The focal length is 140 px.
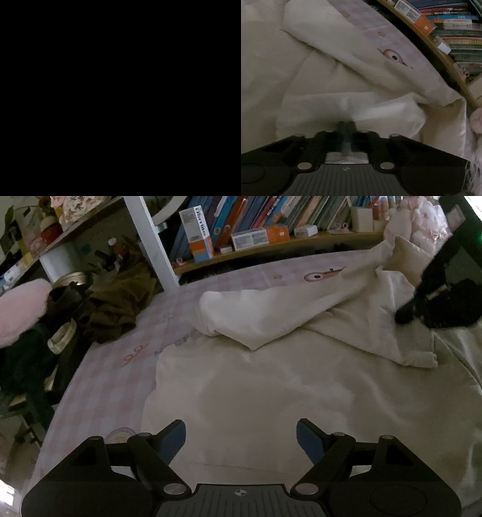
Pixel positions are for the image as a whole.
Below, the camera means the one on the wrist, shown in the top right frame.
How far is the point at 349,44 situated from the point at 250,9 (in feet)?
0.776

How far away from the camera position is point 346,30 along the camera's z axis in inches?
10.05

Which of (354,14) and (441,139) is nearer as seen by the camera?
(441,139)

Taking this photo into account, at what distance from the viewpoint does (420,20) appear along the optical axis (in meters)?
0.358

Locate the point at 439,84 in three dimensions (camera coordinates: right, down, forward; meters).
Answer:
(0.114, -0.018, 0.181)

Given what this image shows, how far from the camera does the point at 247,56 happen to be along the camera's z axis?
0.487 feet

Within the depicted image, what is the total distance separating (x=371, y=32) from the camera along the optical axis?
307 millimetres

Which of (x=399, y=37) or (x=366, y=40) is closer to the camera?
(x=366, y=40)

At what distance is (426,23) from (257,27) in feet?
1.433

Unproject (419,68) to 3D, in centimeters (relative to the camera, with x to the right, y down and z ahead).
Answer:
(14.4, -7.0, 31.9)

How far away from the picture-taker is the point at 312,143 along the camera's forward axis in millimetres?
76

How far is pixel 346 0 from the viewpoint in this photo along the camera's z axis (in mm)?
363

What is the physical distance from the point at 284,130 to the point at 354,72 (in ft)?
0.429

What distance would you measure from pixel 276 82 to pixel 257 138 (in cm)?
7.5

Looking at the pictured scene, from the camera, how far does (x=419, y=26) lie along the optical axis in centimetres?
36.8

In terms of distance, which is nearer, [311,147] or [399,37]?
[311,147]

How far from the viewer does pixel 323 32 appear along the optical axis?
22.6 centimetres
